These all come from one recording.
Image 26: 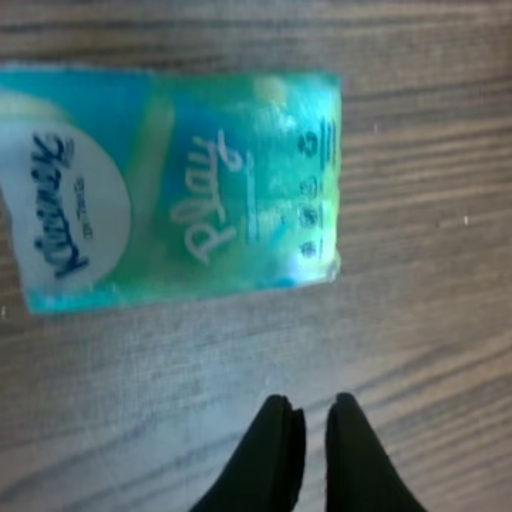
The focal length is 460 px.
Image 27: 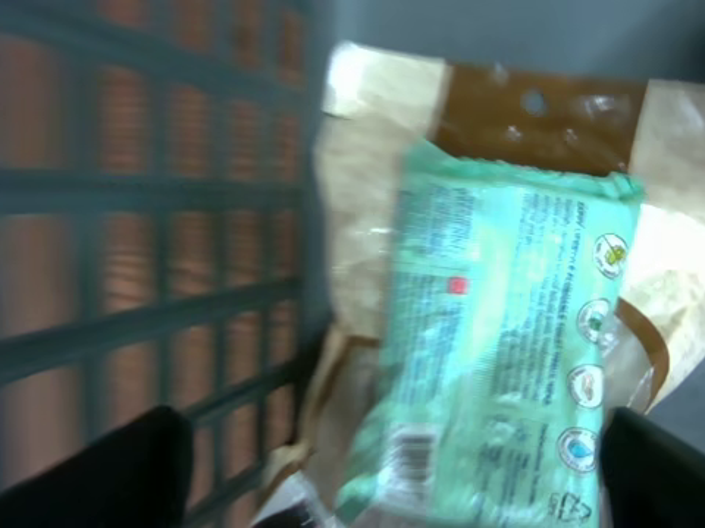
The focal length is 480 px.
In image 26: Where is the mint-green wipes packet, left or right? left
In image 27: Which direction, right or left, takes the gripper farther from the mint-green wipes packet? left
